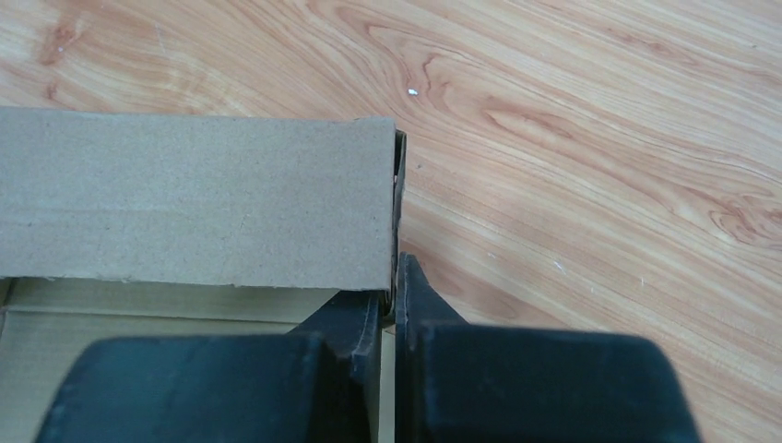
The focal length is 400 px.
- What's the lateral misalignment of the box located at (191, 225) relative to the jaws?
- Looks like 0.042 meters left.
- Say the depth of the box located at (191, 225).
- 0.097 meters from the camera.
